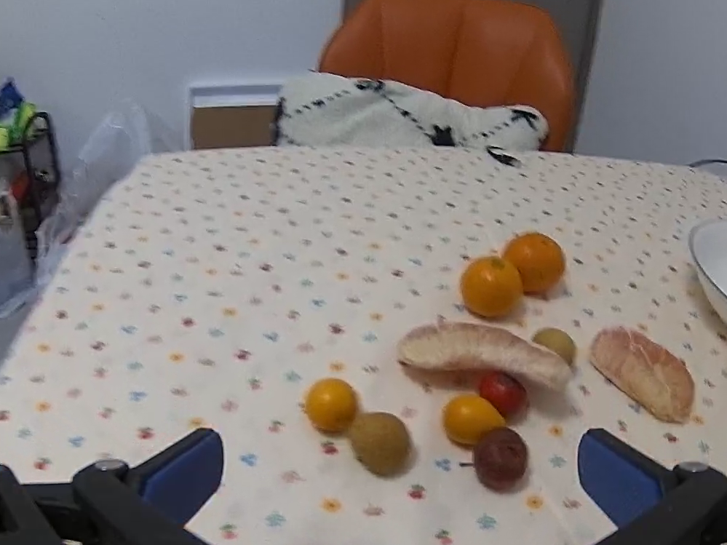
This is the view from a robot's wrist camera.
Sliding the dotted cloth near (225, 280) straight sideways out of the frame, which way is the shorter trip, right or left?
Left.
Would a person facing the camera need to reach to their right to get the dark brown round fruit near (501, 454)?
No.
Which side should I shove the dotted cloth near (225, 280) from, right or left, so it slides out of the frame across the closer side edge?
Right.
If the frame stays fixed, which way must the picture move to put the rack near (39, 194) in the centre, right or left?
Right.
